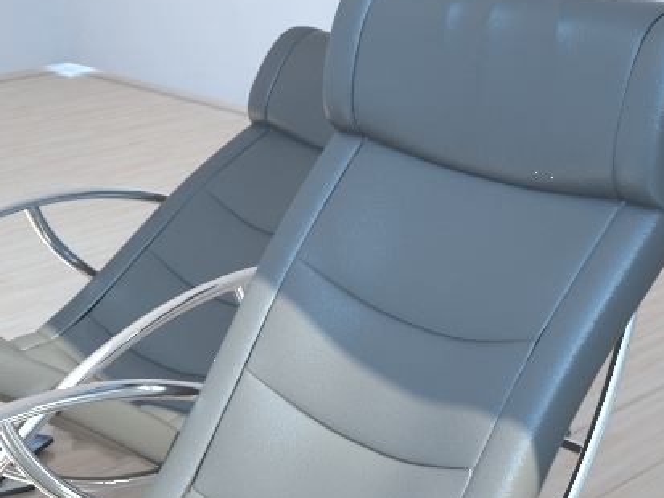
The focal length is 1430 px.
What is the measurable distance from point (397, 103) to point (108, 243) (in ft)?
9.46

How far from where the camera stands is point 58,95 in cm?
735

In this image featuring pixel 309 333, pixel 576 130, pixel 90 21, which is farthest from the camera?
pixel 90 21

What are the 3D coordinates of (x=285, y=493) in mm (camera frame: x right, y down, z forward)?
(-69, 374, 2226)

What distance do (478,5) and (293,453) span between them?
2.48 ft

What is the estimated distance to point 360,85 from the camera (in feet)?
7.81

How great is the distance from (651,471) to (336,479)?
1.34m

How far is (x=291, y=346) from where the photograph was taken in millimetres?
2308

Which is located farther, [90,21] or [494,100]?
[90,21]

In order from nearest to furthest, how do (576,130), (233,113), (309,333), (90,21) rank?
(576,130) → (309,333) → (233,113) → (90,21)

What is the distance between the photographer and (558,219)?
209cm

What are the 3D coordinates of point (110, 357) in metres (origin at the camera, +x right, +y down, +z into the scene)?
(-0.38, 0.19, 2.57)

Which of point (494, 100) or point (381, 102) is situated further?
point (381, 102)

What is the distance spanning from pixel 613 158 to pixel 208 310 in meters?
1.37

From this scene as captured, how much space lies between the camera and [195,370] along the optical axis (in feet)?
9.94

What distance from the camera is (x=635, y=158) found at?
6.38 feet

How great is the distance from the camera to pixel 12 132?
6650 mm

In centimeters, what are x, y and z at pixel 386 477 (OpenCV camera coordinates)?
(8, 34, 211)

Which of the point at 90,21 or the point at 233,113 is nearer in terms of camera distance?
the point at 233,113

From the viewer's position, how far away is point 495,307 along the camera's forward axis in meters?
2.09

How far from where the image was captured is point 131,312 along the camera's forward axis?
128 inches

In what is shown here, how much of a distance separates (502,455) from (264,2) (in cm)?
480

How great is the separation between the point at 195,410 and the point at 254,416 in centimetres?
12
